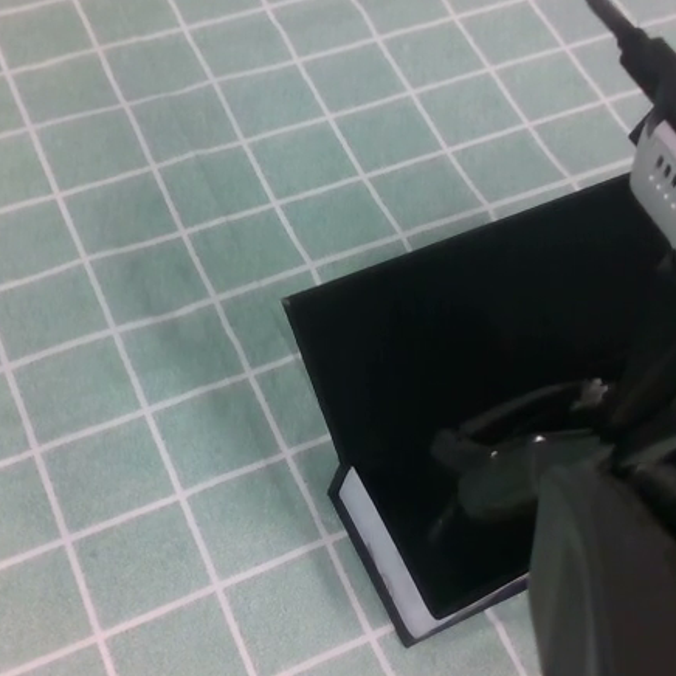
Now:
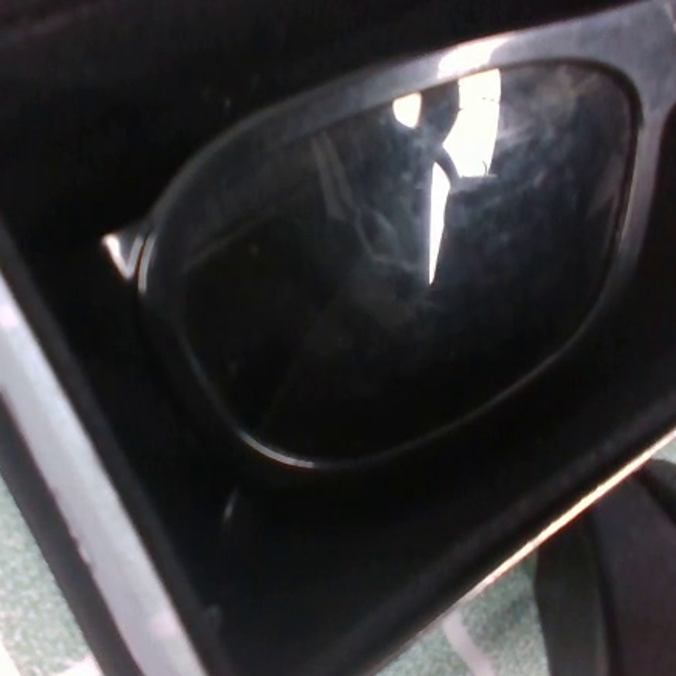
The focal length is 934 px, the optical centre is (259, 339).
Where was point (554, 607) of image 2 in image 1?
on the gripper
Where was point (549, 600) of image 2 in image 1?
on the gripper
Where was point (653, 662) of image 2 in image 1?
on the gripper
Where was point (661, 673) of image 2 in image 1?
on the gripper
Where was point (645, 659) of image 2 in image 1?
on the gripper
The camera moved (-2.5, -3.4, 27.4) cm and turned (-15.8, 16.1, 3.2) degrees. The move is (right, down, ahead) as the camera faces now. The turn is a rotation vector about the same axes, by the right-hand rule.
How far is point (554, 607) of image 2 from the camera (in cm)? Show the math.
Match in image 1: it moves with the camera, so can't triangulate
Depth by eye ≈ 10.5 cm
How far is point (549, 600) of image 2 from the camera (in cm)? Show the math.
Match in image 1: it moves with the camera, so can't triangulate
Depth by eye ≈ 10.8 cm
